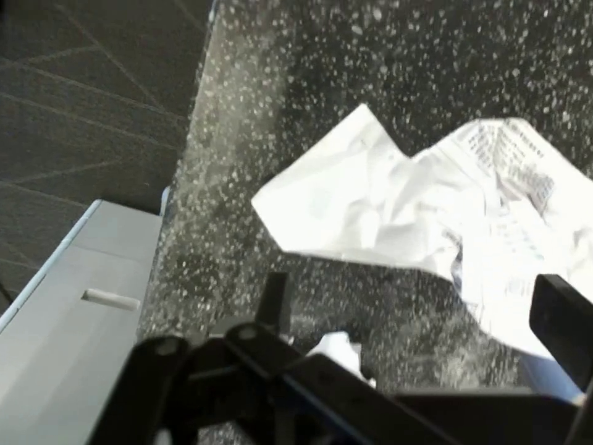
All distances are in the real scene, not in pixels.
distance from the spot at pixel (113,206) to the spot at pixel (178,208):
1024mm.
farthest of the spot at pixel (58,103) and the spot at pixel (412,290):
The spot at pixel (58,103).
measured distance the spot at pixel (416,411) to the spot at pixel (58,103):
1213mm.
nearer of the spot at pixel (416,411) and the spot at pixel (113,206):
The spot at pixel (416,411).
the spot at pixel (35,352) camera range:
762mm.
the spot at pixel (178,208) distance from lens:
233mm.
depth reading for the spot at pixel (246,347):
109mm.
